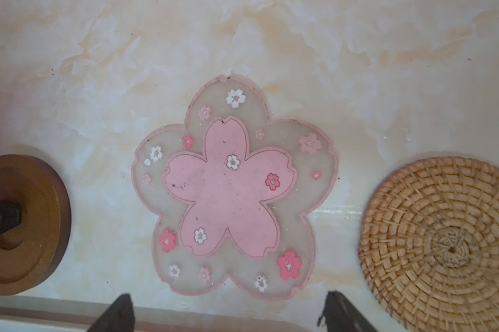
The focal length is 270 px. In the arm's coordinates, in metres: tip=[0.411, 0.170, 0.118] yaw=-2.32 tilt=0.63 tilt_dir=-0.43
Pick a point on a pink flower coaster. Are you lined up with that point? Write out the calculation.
Pink flower coaster: at (233, 191)
Going straight down, the gripper lands at: (257, 249)
Error right in the picture ≈ -0.016 m
Error up in the picture ≈ 0.038 m
Picture right, in the arm's axes = (cos(yaw), sin(yaw)) = (cos(-2.32), sin(-2.32)) = (-0.681, -0.732)
Picture up, in the arm's axes = (-sin(yaw), cos(yaw)) = (0.732, -0.681)
Move = error right · picture right + error up · picture up = -0.016 · (-0.681, -0.732) + 0.038 · (0.732, -0.681) = (0.039, -0.014) m
Goal = tip + move = (0.411, 0.170) + (0.039, -0.014) = (0.450, 0.156) m
Distance to move = √(0.039² + (-0.014)²) = 0.041 m
Lined up (within 0.02 m)? 0.041 ≥ 0.02, so no
